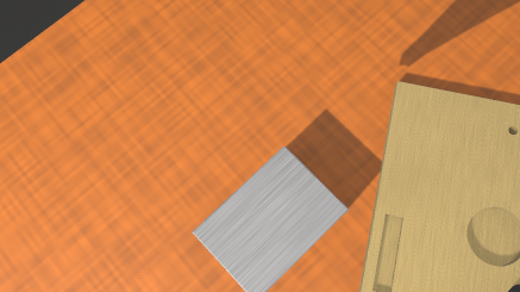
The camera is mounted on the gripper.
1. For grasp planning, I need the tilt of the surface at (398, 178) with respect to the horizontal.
0°
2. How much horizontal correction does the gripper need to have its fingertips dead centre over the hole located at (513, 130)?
19 centimeters
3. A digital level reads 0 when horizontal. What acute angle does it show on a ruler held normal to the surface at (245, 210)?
90°
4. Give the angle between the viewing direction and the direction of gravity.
17°
